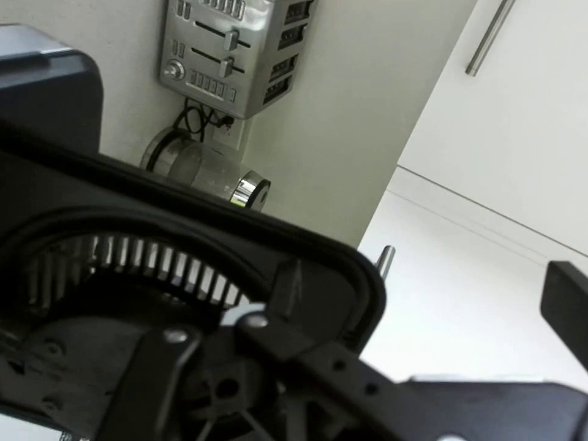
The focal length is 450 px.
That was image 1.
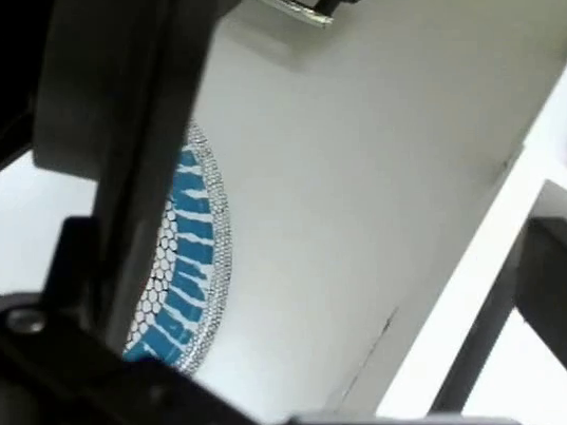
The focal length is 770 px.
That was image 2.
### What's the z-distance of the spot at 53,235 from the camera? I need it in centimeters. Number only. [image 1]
16.6

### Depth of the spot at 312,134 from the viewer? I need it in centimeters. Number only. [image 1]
116.1

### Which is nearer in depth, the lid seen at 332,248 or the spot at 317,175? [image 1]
lid seen at 332,248

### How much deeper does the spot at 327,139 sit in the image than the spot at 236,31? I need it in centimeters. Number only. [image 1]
32.9

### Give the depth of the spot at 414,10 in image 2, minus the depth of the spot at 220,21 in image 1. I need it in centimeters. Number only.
37.8

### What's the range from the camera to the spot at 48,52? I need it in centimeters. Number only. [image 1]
20.6

